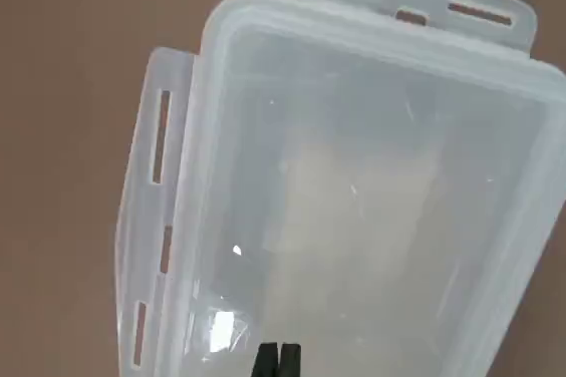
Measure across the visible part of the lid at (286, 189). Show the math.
Real size ≈ 28.3 cm
Opposite edges: (128, 172), (554, 220)
Size in the image = √((554 - 128)² + (220 - 172)²) = 429 px
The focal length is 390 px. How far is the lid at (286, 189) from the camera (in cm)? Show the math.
Distance = focal length · real size / size in the image = 390 · 28.3 / 429 = 25.7 cm
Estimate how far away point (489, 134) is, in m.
0.233
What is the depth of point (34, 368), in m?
0.326
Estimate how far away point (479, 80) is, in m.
0.198
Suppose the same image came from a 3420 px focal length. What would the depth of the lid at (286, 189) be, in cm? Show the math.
Distance = focal length · real size / size in the image = 3420 · 28.3 / 429 = 225.6 cm
